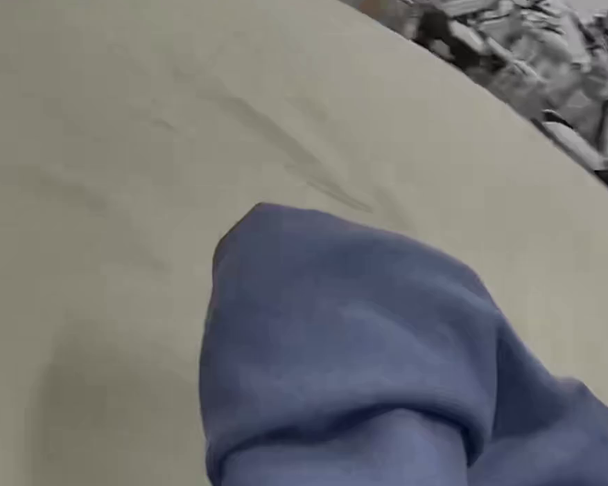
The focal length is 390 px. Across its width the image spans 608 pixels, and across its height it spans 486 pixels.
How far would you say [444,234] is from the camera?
304mm

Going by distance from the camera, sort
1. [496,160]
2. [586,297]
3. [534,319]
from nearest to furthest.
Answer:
[534,319] → [586,297] → [496,160]

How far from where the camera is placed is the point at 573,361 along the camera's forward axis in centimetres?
25.7

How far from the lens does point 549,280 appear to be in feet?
1.094

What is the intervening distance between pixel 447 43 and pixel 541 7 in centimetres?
97.2

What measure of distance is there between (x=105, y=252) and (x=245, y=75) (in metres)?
0.255

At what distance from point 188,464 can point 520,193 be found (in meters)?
0.488

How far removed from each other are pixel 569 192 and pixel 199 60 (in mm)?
629

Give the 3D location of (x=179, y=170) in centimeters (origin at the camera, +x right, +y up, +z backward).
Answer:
(-7.7, 4.6, -23.8)

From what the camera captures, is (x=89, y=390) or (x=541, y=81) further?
(x=541, y=81)

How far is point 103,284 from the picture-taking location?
0.545 feet

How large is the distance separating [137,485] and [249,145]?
228 mm

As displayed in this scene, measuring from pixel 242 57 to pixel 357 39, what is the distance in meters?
0.329

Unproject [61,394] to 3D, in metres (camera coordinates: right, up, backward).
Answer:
(-0.097, -0.051, -0.129)

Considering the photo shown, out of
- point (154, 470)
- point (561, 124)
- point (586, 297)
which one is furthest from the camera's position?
point (561, 124)

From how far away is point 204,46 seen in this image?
39.0 centimetres

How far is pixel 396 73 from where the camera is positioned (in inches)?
23.24

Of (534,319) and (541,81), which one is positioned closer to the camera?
(534,319)

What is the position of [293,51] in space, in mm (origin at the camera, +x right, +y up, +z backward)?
(-23, 241, -470)

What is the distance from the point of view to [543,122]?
7.285ft

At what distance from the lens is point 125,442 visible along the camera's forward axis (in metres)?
0.125

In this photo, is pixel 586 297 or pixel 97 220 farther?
pixel 586 297

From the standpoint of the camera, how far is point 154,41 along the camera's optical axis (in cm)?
36.2
